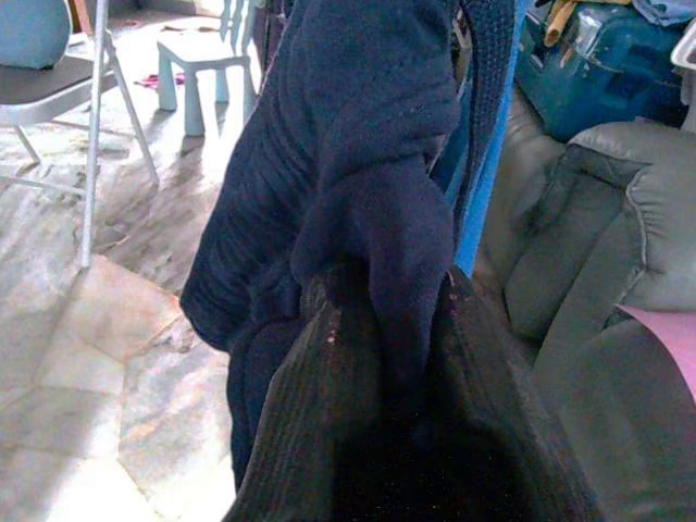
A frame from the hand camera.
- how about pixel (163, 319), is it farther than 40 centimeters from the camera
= Yes.
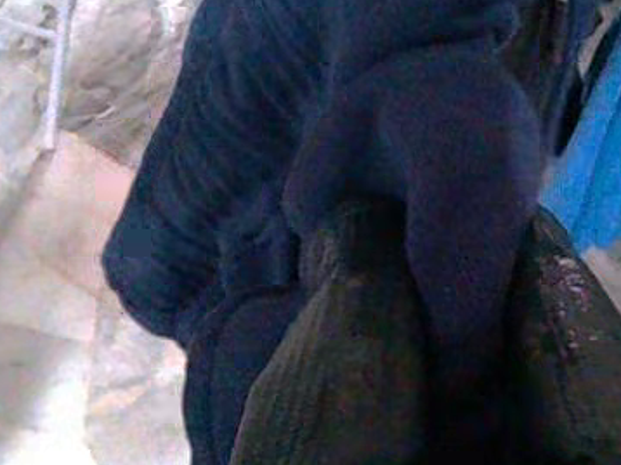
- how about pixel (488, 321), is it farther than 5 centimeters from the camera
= Yes.
